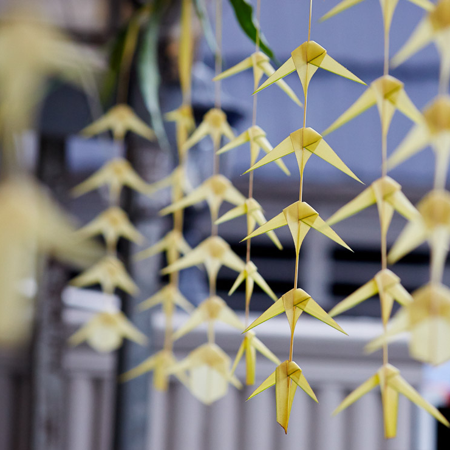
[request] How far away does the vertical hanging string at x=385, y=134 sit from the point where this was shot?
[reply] 63.8 cm
